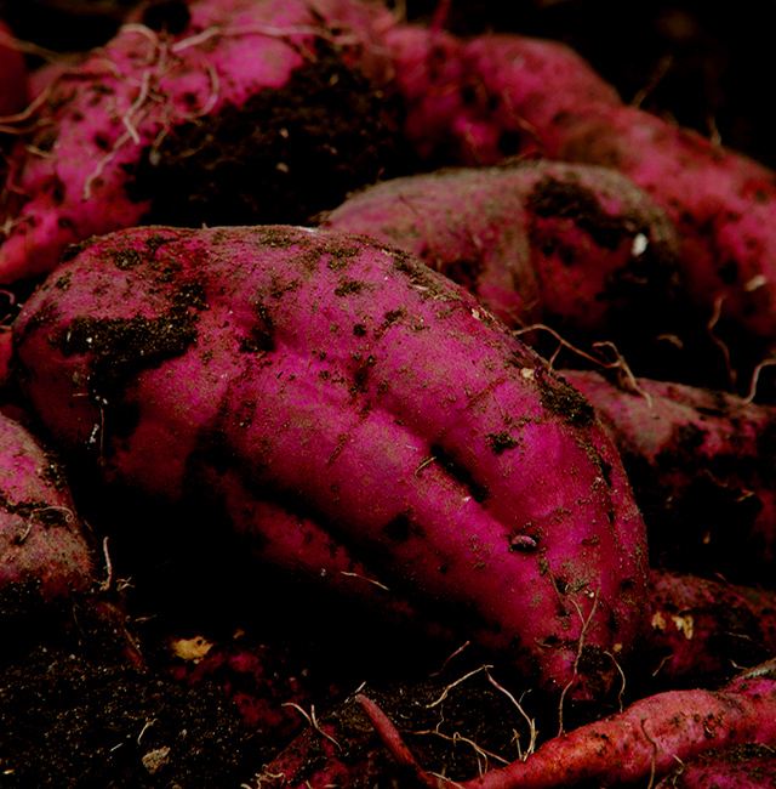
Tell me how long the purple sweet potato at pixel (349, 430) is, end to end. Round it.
The true length of the purple sweet potato at pixel (349, 430), not its pixel size, is 6 in.
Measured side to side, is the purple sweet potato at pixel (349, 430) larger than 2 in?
Yes
